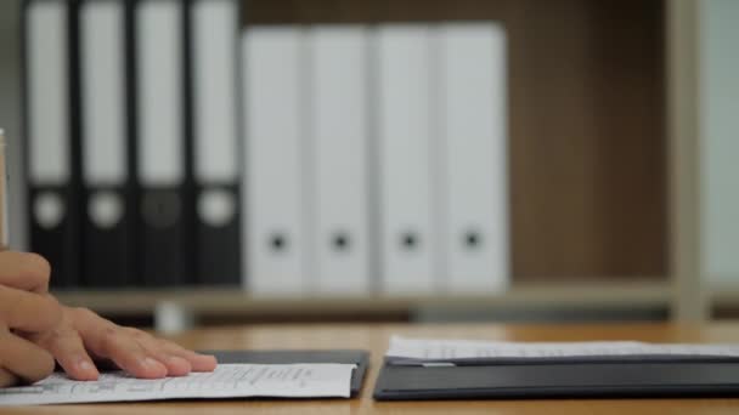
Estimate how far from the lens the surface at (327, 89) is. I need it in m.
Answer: It's about 1.78 m away.
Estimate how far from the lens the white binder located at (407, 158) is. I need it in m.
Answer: It's about 1.76 m away.
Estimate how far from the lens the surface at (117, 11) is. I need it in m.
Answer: It's about 1.77 m away.
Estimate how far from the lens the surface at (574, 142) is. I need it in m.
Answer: It's about 2.06 m away.
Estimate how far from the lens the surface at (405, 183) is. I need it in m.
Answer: It's about 1.76 m away.
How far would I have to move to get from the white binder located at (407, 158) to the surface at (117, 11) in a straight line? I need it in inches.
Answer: Estimated: 15 in.
